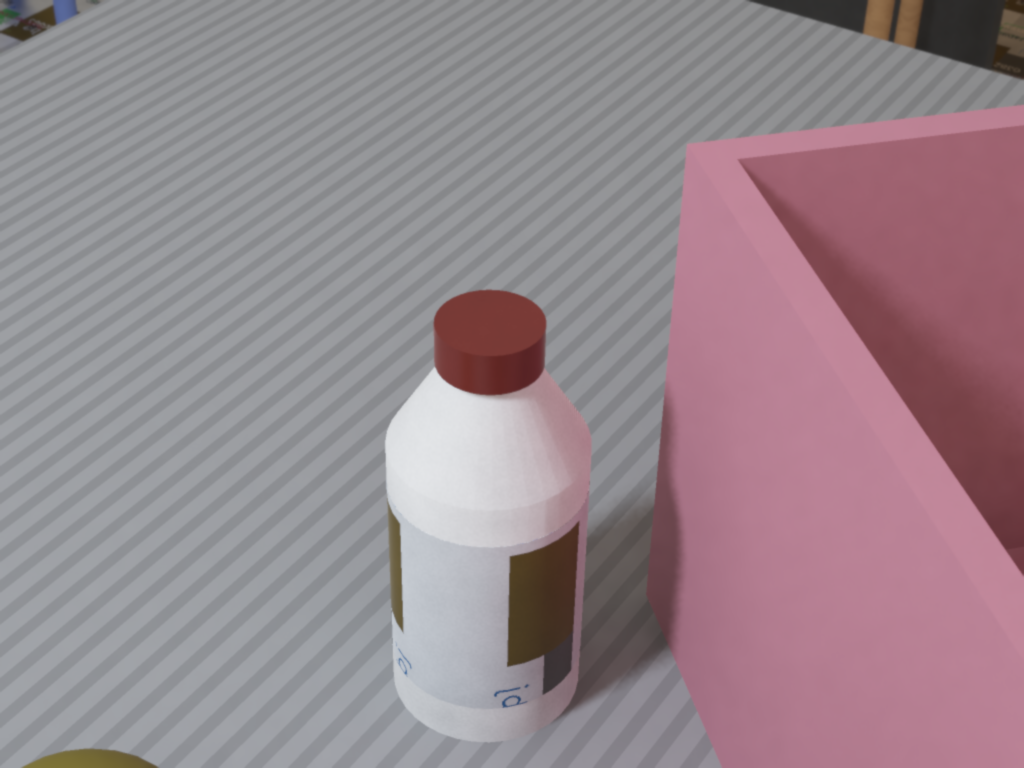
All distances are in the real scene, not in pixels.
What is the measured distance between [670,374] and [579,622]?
79mm

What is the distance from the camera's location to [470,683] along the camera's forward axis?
0.50 metres

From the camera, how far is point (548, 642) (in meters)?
0.50

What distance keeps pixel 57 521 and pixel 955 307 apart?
0.31 meters

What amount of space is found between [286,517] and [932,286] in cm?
23.3

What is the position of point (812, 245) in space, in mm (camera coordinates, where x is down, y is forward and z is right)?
(-39, 484, 84)

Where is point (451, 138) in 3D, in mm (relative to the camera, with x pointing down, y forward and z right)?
(-114, 802, -28)

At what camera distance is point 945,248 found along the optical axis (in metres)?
0.50

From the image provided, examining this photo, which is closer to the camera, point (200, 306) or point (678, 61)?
point (200, 306)

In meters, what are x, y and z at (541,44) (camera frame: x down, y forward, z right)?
(-0.172, 0.878, 0.015)

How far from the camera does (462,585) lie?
0.48 meters

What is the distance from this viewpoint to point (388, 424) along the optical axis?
637 mm

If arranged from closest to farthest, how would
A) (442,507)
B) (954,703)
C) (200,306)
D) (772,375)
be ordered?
(954,703)
(772,375)
(442,507)
(200,306)

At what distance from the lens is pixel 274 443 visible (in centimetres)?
62.7

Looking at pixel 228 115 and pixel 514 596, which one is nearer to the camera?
pixel 514 596

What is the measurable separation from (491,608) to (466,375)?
0.238 ft

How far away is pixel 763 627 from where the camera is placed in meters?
0.46

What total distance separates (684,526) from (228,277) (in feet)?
0.89

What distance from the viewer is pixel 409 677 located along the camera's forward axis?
518 mm

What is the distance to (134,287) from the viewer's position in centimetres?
70.3

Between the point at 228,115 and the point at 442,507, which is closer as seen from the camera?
the point at 442,507

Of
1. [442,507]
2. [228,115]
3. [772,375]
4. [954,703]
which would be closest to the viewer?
[954,703]

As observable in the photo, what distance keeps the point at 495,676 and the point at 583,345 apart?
0.20m
